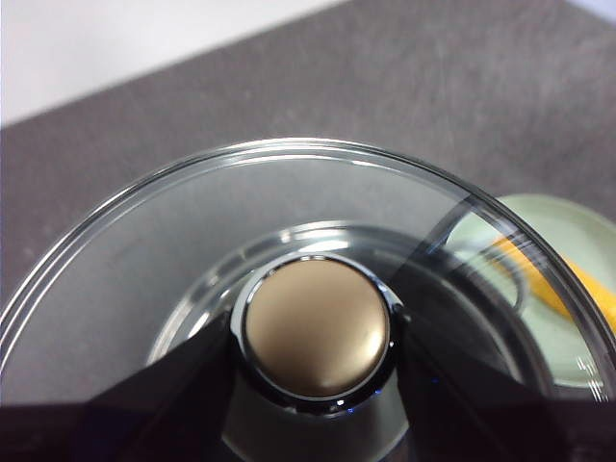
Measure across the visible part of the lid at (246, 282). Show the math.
Real size: about 19.6 cm
Edges: (12, 298), (562, 262)
Apparent size = sqrt((562 - 12)^2 + (298 - 262)^2) = 551 px
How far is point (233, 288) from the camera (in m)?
0.180
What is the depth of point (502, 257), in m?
0.172
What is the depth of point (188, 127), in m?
0.583
